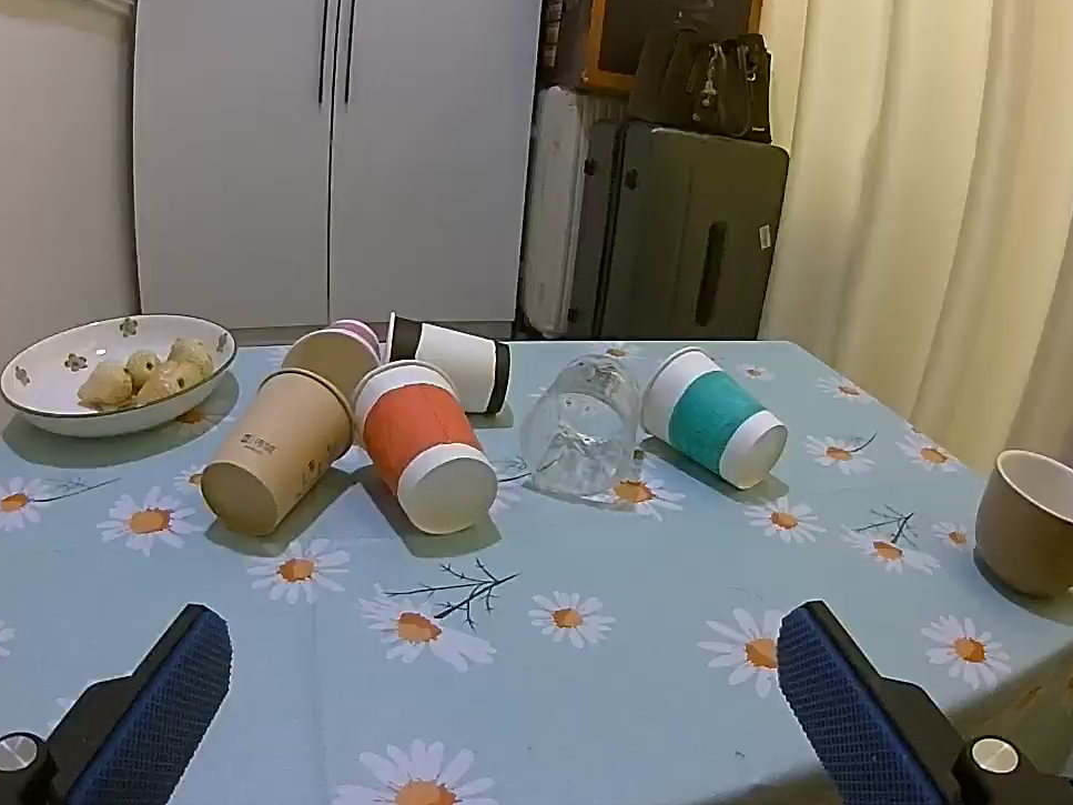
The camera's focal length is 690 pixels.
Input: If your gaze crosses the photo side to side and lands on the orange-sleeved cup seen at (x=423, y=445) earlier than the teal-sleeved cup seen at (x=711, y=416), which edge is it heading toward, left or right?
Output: right
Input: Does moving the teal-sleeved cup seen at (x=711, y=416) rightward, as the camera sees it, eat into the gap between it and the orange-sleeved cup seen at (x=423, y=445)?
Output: no
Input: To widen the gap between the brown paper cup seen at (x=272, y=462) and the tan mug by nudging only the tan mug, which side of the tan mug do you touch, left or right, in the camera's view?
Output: left
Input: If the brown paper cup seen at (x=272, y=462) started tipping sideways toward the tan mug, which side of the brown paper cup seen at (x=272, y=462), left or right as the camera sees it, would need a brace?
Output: right
